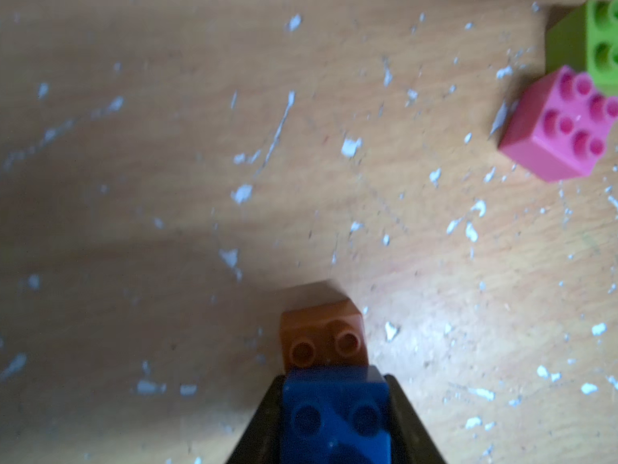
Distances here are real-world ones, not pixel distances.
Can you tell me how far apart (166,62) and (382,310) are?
0.130 metres

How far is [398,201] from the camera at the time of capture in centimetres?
11.8

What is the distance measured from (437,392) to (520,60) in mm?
152

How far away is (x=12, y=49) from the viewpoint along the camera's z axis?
10.7cm

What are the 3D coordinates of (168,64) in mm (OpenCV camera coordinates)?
(-54, -61, 110)

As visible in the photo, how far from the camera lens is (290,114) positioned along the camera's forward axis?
11.4 centimetres

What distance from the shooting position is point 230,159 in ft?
0.370

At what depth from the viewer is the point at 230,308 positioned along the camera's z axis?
11.5 centimetres

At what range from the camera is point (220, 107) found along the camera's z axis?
0.112m

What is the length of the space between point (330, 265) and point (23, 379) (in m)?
0.125

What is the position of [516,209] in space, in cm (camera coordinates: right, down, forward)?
(10.0, -1.0, 12.2)

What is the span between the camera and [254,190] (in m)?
0.114

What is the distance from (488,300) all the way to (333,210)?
0.280ft

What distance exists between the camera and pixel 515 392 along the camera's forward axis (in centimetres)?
12.5
